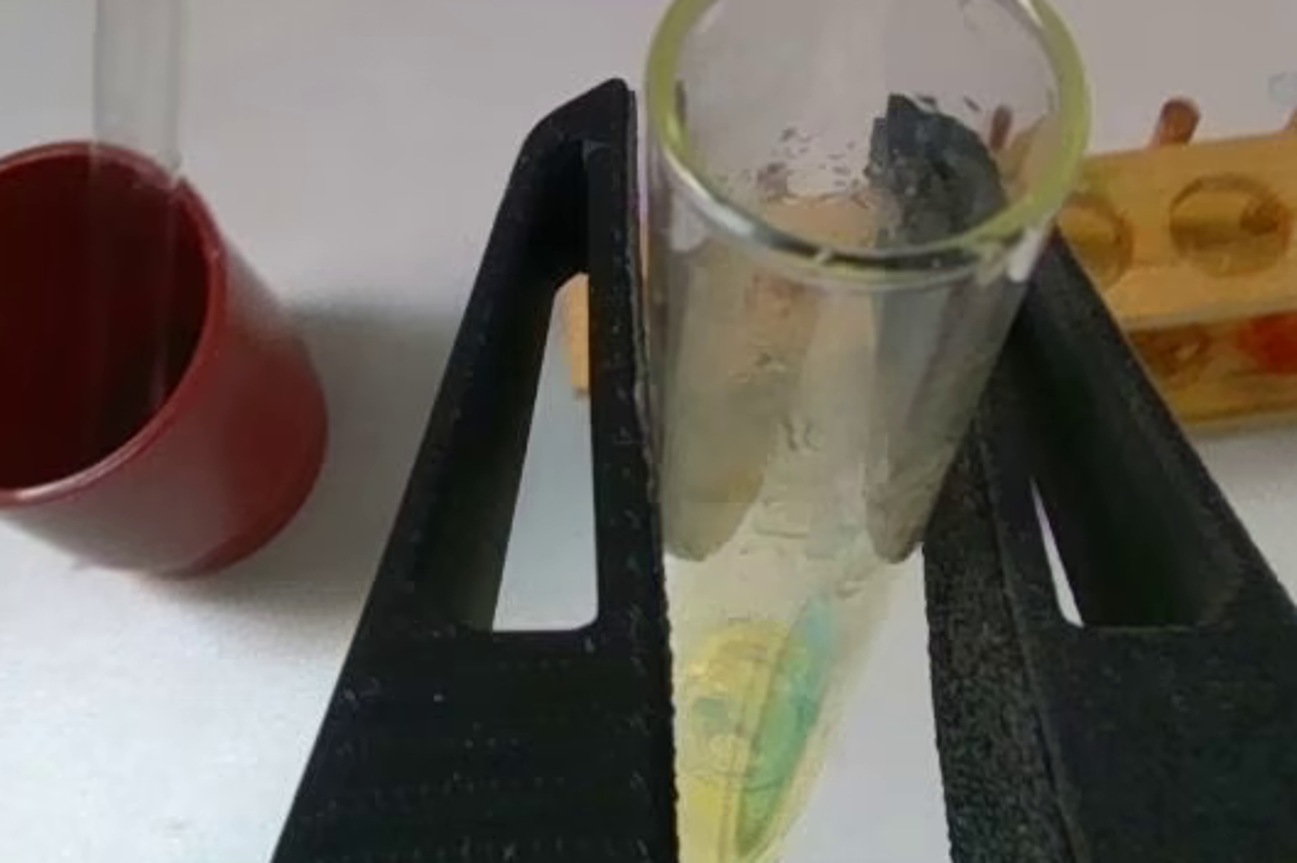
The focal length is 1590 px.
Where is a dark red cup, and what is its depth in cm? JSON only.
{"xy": [33, 290], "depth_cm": 37.5}
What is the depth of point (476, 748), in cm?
7.6
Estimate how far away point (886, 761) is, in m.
0.353
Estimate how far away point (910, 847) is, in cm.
34.4
